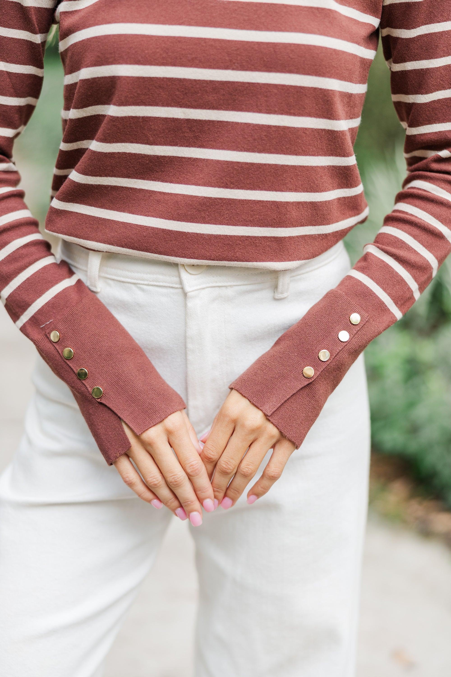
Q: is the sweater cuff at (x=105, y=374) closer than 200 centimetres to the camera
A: Yes
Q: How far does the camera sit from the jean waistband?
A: Depth: 110.1 centimetres.
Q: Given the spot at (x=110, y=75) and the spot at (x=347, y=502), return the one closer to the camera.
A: Closer: the spot at (x=110, y=75)
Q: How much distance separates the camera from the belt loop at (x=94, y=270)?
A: That's 113.7 centimetres.
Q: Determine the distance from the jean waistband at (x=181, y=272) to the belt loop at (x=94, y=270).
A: Straight line: 11.3 centimetres.
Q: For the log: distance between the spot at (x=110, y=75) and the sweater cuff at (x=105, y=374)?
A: Around 33.8 centimetres, point to point.
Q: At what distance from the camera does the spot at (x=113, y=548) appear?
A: I'd say 119.9 centimetres.
